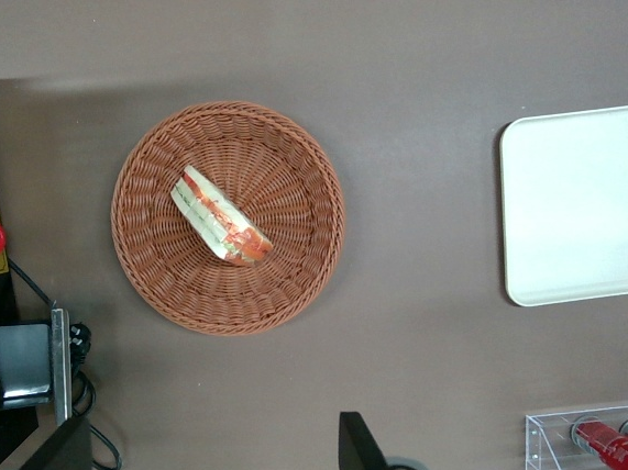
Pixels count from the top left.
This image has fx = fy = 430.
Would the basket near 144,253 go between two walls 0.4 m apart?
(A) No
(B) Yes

B

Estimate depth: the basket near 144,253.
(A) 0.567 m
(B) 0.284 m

A

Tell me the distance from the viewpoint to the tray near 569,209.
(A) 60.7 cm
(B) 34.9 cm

A

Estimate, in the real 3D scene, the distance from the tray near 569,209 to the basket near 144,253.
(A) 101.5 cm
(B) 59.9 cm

B

